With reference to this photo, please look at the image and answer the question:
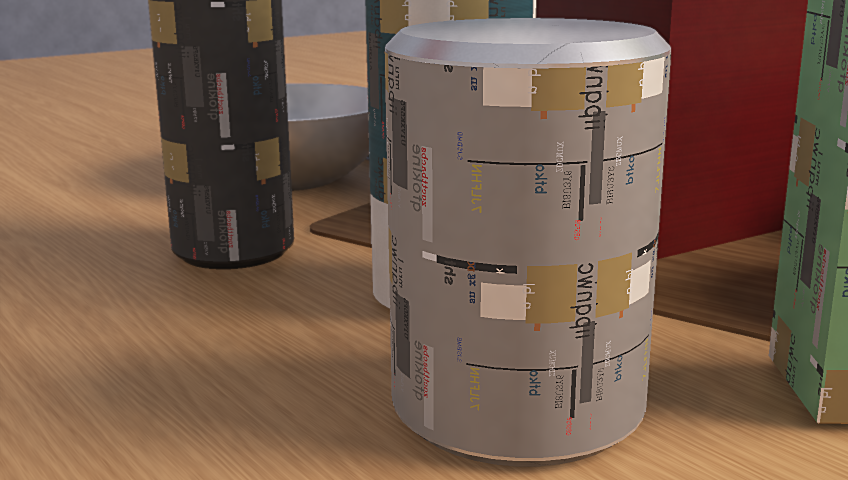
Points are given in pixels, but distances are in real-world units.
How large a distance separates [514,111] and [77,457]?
0.150 metres

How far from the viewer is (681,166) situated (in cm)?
39.8

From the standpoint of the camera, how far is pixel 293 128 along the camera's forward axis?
480mm

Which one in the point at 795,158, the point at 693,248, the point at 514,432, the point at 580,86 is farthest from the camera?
the point at 693,248

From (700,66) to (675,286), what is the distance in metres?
0.090

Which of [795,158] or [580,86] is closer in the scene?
[580,86]

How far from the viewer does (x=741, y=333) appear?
33.5 centimetres

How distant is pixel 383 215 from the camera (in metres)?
0.347

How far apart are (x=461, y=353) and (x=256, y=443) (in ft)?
0.217

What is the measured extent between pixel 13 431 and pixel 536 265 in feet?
0.517

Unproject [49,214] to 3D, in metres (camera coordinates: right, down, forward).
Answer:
(-0.188, -0.013, 0.484)

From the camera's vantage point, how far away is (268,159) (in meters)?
0.395

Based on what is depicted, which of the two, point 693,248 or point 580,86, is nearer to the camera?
point 580,86

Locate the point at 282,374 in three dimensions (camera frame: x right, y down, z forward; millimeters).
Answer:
(-45, 43, 308)

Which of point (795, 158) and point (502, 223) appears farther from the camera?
point (795, 158)

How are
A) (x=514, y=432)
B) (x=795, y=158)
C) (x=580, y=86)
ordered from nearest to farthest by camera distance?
(x=580, y=86) < (x=514, y=432) < (x=795, y=158)

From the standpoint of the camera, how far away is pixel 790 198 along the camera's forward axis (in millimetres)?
292

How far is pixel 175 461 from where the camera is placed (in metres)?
0.258

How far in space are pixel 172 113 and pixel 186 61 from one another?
23 mm

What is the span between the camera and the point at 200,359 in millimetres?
319

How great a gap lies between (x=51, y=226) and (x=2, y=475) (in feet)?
0.766

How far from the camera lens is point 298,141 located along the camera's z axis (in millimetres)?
485

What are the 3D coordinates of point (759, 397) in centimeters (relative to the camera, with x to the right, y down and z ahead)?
(10.1, 4.7, 29.1)
